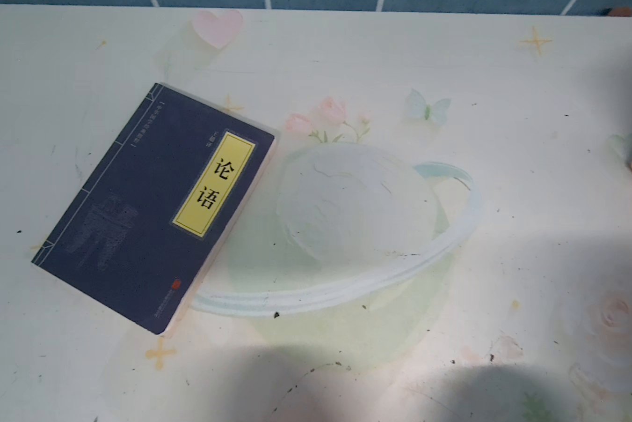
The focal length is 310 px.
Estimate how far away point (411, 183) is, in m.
0.286
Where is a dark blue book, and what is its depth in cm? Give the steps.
Location: (131, 246)
Edge pixels: (99, 301), (213, 106)
Apparent size = sqrt((213 - 99)**2 + (301 - 106)**2) = 226 px
Real size ~ 18.2 cm
Distance from the camera = focal length * real size / apparent size = 310 * 18.2 / 226 = 25.0 cm
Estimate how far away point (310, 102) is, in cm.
30.3
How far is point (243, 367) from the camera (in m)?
0.246
